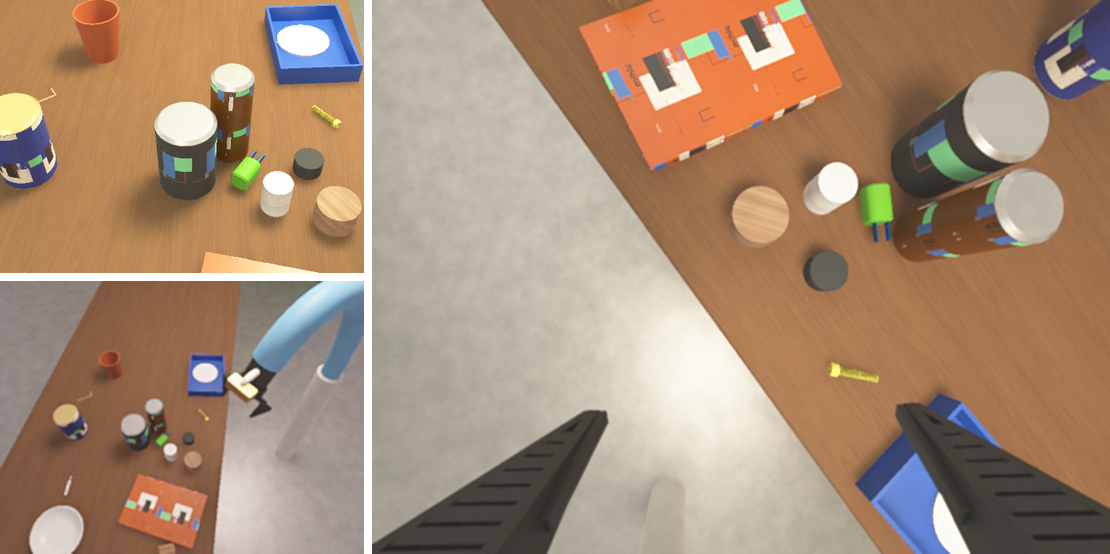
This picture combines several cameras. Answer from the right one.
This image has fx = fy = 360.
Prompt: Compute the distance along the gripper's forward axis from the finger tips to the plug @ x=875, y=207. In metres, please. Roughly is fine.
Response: 0.27 m from the fingertips.

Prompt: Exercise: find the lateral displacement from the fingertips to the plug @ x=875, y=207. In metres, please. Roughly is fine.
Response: 0.13 m right.

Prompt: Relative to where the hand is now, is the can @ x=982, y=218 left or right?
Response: My answer: right.

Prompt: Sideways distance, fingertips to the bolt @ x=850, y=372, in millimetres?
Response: It's 103 mm right.

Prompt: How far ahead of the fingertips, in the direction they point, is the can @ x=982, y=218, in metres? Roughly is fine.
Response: That'd be 0.18 m.

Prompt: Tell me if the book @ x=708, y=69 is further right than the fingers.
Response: no

